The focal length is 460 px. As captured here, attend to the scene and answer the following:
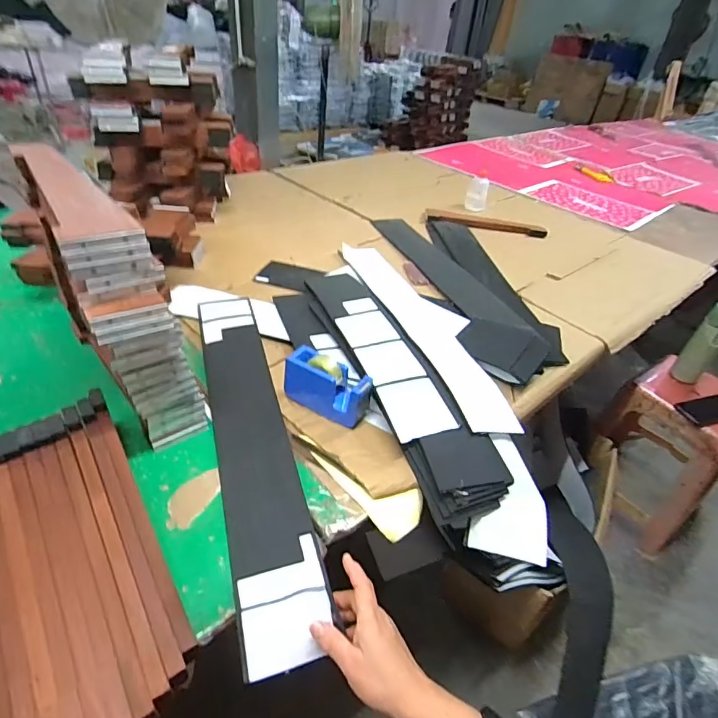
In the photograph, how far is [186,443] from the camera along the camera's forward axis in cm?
64.9

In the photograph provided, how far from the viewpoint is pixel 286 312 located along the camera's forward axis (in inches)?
34.78

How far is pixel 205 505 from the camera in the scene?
0.572 metres

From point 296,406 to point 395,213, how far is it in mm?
873

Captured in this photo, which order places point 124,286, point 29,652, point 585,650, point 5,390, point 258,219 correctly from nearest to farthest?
point 29,652
point 124,286
point 5,390
point 585,650
point 258,219

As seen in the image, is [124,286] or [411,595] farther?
[411,595]

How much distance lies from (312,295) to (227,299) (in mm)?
172

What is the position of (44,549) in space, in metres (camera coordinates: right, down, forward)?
(-0.310, 0.187, 0.452)

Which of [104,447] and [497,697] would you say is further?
[497,697]

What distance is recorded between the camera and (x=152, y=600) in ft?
1.436

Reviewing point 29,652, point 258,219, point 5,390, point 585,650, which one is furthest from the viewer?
point 258,219

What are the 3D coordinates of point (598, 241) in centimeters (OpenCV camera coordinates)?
(67.9, -33.2, 130.3)

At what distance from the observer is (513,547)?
0.597 m

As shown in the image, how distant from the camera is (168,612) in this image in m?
0.431

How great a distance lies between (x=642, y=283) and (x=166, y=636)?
1203mm

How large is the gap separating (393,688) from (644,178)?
2139 mm

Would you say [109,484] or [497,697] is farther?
[497,697]

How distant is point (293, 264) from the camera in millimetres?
1079

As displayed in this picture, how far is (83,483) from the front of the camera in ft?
1.663

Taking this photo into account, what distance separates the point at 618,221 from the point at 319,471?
55.30 inches

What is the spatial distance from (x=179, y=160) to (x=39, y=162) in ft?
1.765

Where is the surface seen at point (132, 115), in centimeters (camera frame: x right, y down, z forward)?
(-49.7, -53.3, 100.8)

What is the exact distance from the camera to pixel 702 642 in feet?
3.700
